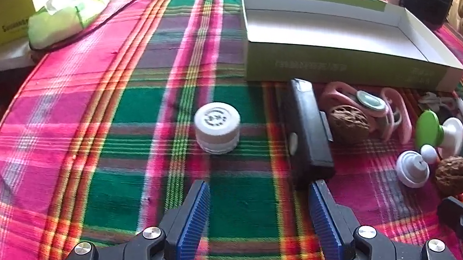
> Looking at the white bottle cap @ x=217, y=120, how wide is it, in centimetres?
2.5
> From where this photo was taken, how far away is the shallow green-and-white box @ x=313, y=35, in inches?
9.8
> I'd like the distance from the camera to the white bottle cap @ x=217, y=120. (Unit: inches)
5.5
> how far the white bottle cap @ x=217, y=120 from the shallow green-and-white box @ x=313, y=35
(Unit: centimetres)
16.7
